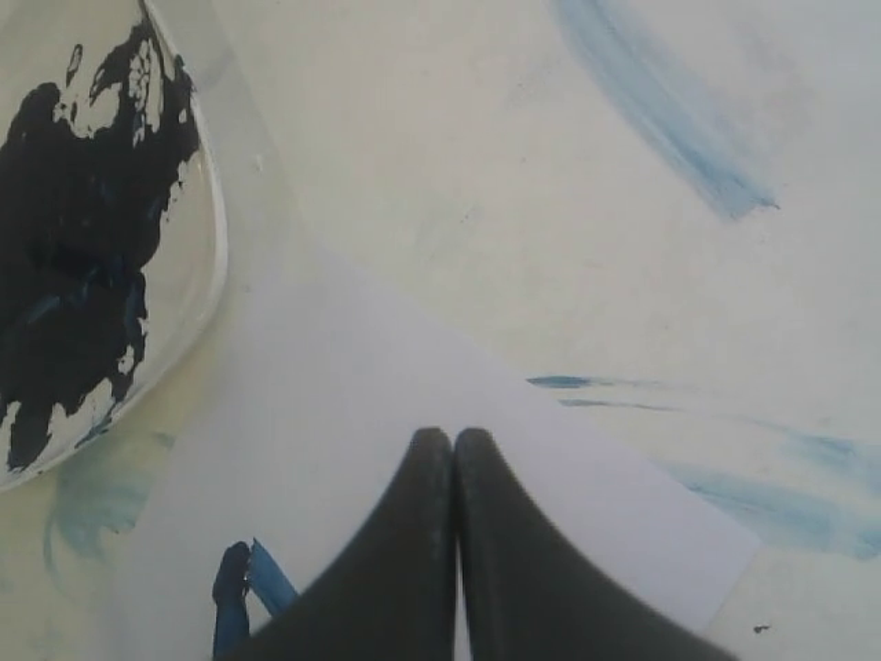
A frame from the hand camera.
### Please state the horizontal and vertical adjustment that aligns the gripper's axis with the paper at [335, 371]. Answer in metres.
It's 0.039 m to the left and 0.039 m down in the gripper's frame.

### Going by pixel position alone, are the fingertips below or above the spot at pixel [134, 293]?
In the photo, the fingertips are below the spot at pixel [134, 293].

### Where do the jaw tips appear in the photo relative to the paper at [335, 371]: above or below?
In the photo, the jaw tips are below the paper at [335, 371].

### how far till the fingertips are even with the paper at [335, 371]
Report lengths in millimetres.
126 mm more.

